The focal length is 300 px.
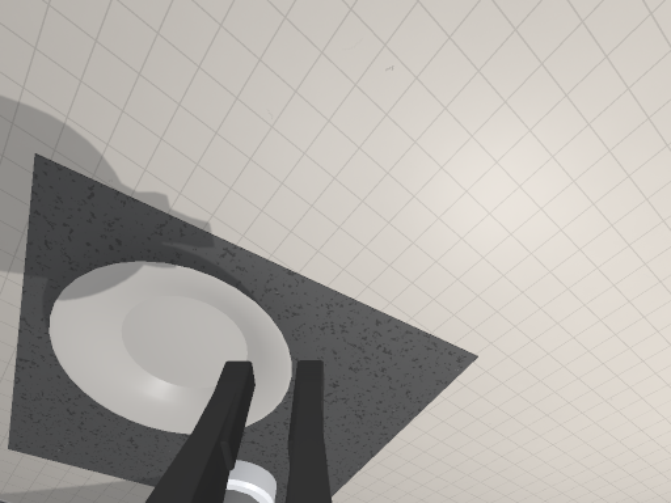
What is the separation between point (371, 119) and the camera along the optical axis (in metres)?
0.159

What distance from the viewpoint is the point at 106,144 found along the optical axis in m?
0.165

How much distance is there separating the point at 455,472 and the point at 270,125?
367 mm

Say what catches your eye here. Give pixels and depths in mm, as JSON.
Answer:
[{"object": "plate", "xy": [164, 342], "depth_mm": 224}]

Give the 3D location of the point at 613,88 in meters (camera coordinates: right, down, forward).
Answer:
(0.141, -0.083, 0.152)

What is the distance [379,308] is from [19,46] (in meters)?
0.241

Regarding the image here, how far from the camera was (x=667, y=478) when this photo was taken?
0.315 meters

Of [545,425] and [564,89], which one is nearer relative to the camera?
[564,89]

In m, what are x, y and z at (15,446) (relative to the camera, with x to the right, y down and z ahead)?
(-0.309, 0.188, 0.290)

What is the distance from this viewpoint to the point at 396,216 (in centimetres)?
18.4

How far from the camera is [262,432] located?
0.280m

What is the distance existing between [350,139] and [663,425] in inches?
15.02

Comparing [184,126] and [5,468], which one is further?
[5,468]

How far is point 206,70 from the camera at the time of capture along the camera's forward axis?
5.86 inches

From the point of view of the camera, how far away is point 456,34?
0.142 metres

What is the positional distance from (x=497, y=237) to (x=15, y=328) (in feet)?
1.146

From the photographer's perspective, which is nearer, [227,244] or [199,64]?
[199,64]

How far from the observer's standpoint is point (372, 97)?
0.154m
